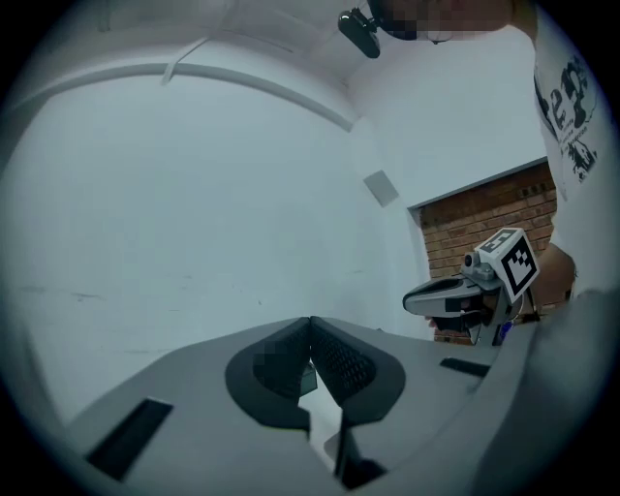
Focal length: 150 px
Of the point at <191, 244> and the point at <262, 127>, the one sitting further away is the point at <262, 127>.
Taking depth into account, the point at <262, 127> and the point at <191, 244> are 0.613 m apart.
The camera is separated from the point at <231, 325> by 0.376 m.
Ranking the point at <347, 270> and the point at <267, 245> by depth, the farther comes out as the point at <347, 270>.
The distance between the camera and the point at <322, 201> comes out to 0.681 m.
